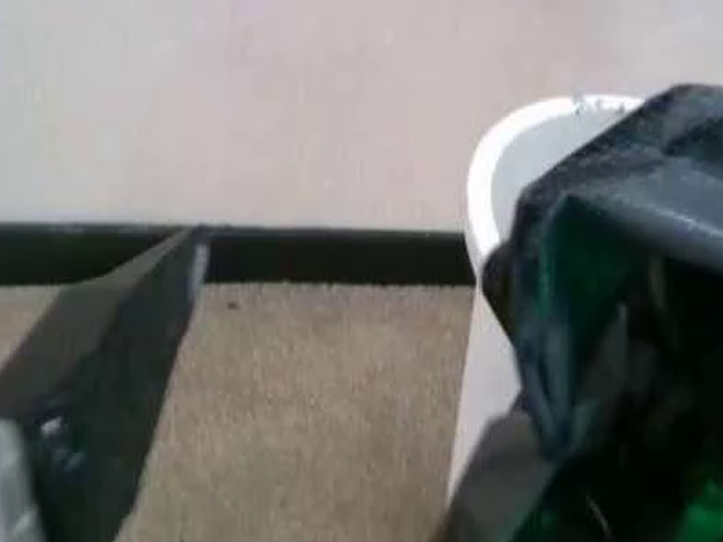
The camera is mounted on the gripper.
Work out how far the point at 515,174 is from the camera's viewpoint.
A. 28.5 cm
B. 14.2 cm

A

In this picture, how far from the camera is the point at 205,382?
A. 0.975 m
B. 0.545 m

B

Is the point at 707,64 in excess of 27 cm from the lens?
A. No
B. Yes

B

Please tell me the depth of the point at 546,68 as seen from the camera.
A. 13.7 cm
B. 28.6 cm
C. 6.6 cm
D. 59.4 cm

D

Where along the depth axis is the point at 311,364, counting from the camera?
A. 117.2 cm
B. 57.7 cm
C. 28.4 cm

B

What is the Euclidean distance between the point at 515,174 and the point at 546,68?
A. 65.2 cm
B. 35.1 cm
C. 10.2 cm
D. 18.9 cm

B

